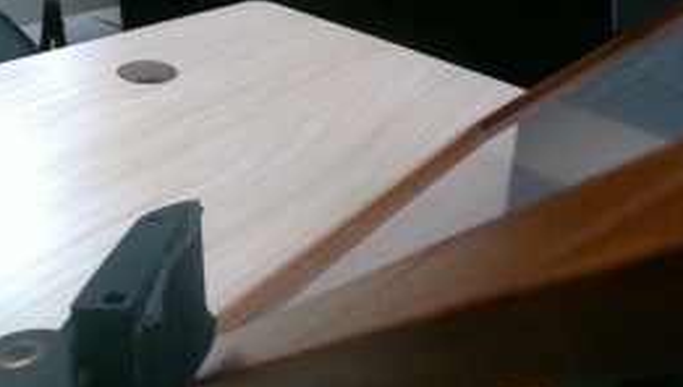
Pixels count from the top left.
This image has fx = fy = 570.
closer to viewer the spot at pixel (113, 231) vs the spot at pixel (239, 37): the spot at pixel (113, 231)
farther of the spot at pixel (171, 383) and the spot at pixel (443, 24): the spot at pixel (443, 24)
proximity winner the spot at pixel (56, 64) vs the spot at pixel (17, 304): the spot at pixel (17, 304)
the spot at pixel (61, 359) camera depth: 6 centimetres
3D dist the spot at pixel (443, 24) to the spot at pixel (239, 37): 54 centimetres
